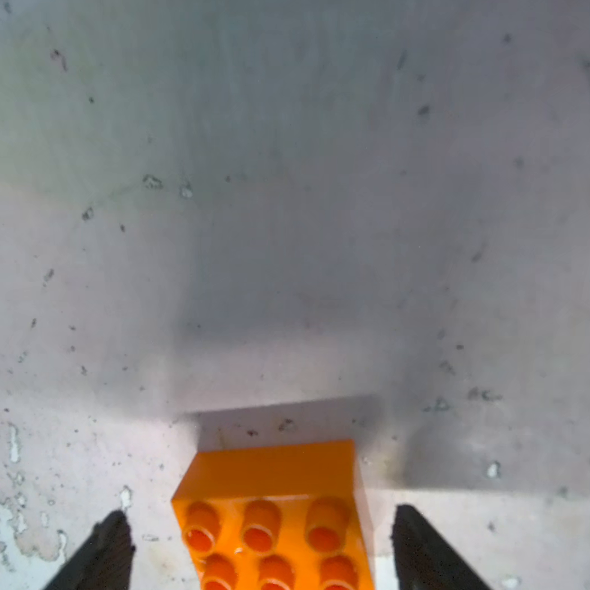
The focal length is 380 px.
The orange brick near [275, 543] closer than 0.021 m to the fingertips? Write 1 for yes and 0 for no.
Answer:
1
